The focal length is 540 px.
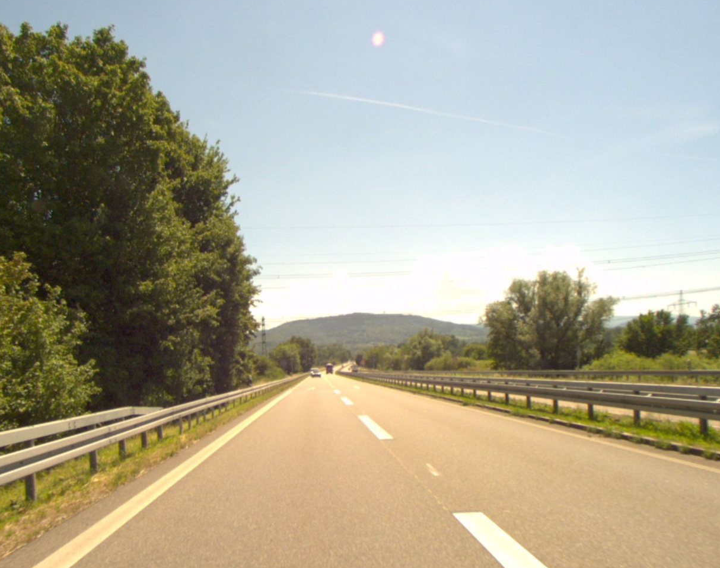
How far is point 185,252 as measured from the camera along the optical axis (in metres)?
20.3

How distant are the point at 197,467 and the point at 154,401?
9341 millimetres

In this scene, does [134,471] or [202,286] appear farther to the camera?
[202,286]

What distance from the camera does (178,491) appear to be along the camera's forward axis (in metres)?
6.94

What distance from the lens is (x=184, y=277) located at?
19171 millimetres

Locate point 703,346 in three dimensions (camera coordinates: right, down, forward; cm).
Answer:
(3782, 736, 6366)

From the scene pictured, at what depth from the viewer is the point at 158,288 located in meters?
17.6

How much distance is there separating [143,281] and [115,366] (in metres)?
3.37

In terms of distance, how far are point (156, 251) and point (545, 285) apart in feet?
212

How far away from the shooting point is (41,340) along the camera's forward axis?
1124 centimetres

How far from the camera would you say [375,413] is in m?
19.1

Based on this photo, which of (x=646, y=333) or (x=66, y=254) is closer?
(x=66, y=254)

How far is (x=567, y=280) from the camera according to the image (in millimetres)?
72271

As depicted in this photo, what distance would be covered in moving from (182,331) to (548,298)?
197 feet

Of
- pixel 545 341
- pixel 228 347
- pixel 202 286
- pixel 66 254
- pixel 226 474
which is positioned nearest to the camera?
pixel 226 474

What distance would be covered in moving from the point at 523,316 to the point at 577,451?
235 feet

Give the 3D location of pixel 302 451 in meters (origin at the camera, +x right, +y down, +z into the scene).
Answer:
(-1.21, 3.40, 10.61)

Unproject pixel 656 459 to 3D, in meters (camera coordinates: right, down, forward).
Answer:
(4.98, 2.99, 9.30)

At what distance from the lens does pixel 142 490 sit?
281 inches

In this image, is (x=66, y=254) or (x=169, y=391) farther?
(x=169, y=391)

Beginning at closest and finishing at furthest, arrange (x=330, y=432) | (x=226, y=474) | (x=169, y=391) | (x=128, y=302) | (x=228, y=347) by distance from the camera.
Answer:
(x=226, y=474)
(x=330, y=432)
(x=128, y=302)
(x=169, y=391)
(x=228, y=347)

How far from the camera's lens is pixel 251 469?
28.3 ft

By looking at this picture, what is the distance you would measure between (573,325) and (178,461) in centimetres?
7381
